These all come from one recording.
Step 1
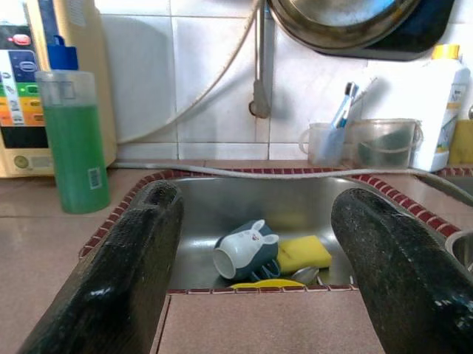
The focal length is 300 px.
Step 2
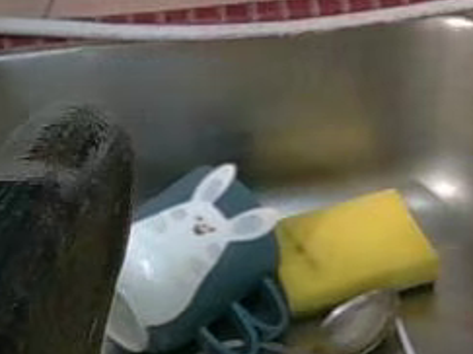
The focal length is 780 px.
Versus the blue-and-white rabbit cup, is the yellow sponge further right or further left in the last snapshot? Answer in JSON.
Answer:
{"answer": "right"}
